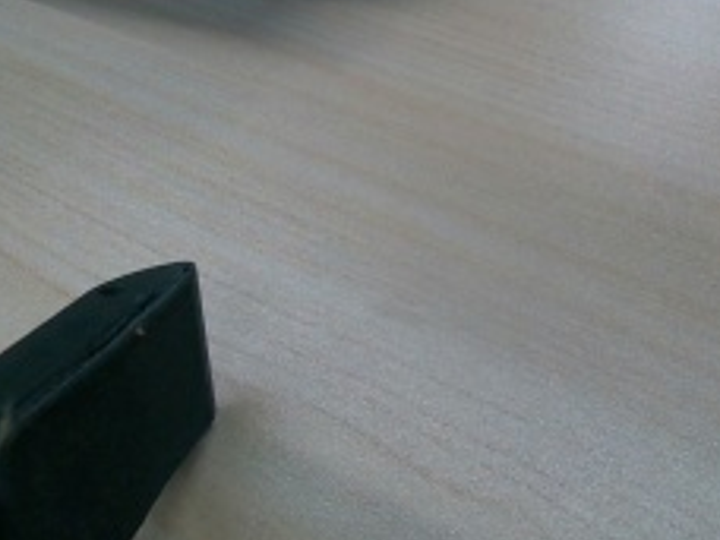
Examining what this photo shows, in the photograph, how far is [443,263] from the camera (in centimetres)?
11.0

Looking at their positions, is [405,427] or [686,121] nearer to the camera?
[405,427]

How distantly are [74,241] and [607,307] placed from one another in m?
0.088

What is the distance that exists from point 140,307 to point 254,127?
0.216 ft

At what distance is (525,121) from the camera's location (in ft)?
0.407

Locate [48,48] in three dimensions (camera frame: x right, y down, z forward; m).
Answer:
(-0.063, -0.046, 0.151)

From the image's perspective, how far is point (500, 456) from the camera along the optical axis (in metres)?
0.092

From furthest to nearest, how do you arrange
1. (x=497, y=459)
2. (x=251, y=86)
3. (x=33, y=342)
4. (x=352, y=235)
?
(x=251, y=86), (x=352, y=235), (x=497, y=459), (x=33, y=342)

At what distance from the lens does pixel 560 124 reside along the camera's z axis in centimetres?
12.2

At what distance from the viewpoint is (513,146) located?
12.1cm

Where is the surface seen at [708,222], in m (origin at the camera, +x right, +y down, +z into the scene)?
(0.058, -0.008, 0.107)

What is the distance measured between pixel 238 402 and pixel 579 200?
0.207 feet

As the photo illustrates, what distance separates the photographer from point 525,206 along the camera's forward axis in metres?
0.114

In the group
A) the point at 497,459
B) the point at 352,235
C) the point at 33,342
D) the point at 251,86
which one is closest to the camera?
the point at 33,342

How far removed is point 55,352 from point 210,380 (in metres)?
0.032

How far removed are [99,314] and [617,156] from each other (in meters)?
0.087

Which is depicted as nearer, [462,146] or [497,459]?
[497,459]

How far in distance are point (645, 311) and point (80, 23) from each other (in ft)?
0.425

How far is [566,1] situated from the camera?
14.1 cm

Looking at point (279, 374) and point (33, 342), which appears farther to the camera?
point (279, 374)

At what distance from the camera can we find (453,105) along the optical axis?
128 mm

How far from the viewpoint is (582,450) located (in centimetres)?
9.1

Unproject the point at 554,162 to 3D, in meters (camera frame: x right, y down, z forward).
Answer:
(0.035, -0.019, 0.118)
